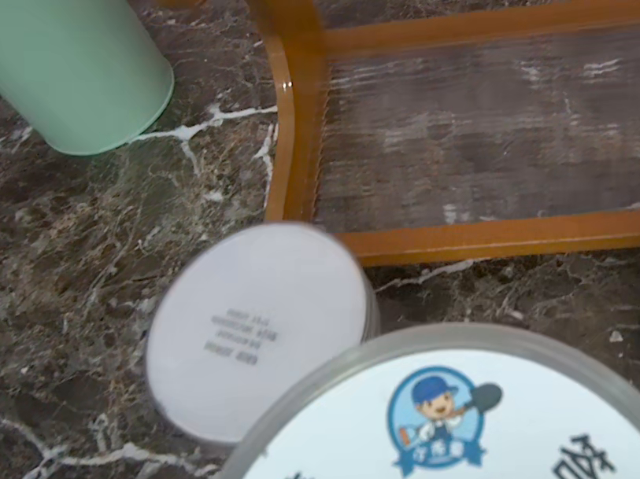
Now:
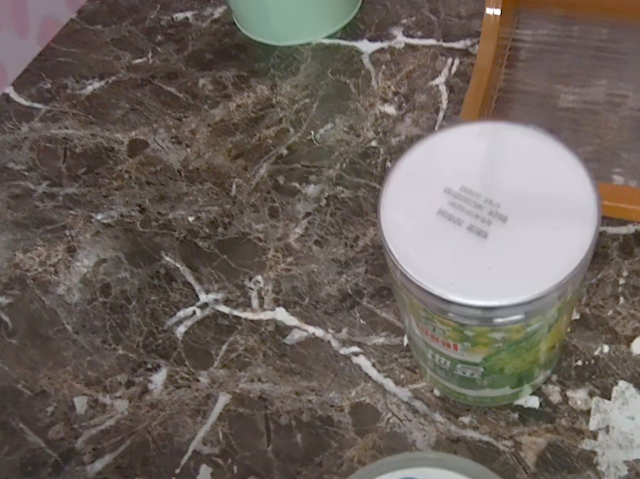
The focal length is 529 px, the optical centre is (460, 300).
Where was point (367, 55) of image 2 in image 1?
[186, 142]
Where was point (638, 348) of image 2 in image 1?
hidden
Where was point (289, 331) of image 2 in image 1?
[140, 466]
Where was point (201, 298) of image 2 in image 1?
[45, 455]
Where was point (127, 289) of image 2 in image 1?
out of view
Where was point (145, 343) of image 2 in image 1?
out of view
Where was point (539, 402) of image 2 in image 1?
hidden
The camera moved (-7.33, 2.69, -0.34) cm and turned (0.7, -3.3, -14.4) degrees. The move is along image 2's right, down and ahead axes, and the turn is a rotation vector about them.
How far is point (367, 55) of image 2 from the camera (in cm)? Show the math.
Match in image 1: (186, 142)
Lens distortion: small, but non-square pixels can throw off triangulation
Depth ≈ 39.4 cm
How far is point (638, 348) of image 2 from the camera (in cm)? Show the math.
Match in image 1: hidden, so can't triangulate
Depth ≈ 27.6 cm
